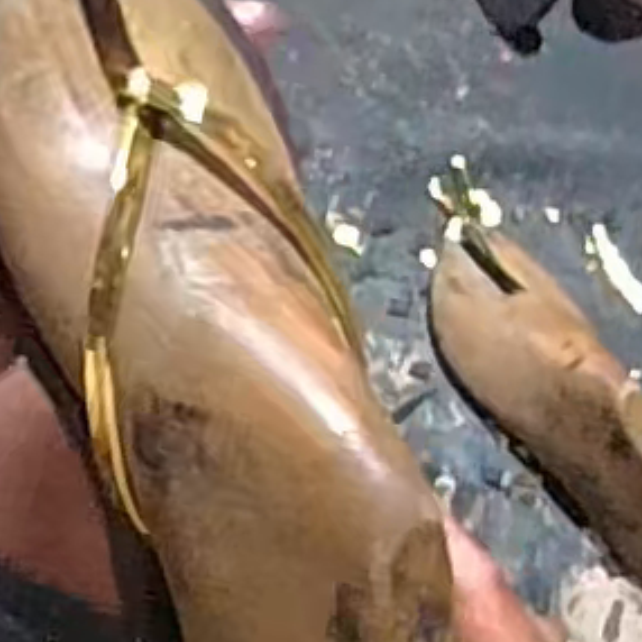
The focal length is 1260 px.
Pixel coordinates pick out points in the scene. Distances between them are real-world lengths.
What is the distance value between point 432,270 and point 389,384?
73 mm

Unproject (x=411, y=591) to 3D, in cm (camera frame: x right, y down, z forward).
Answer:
(1.9, 5.5, 25.6)

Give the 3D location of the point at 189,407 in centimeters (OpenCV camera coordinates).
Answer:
(-2.8, 1.8, 27.0)

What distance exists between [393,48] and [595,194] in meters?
0.155

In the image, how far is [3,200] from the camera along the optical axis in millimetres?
288

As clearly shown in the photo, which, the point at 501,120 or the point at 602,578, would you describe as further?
the point at 501,120

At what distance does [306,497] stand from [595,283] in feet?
1.670

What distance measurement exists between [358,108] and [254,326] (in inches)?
20.28

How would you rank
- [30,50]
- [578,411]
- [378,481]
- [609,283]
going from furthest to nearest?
[609,283], [578,411], [30,50], [378,481]

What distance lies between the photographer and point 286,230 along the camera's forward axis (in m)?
0.299

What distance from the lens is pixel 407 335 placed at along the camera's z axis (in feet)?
2.393

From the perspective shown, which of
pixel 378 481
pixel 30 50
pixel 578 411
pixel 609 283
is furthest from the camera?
pixel 609 283

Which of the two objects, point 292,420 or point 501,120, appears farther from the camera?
point 501,120

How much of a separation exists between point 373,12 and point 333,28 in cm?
2.9

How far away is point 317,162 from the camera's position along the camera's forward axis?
2.476 ft

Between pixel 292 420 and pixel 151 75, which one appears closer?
pixel 292 420

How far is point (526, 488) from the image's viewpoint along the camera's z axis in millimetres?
693

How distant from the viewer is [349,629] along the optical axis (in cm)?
26.1

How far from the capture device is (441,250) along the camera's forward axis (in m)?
0.740

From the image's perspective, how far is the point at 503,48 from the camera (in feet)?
2.578

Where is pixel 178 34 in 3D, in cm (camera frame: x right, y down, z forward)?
(-3.4, -6.8, 30.5)

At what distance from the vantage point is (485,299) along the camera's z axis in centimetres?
69.9

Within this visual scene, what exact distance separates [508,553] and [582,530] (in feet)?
0.139
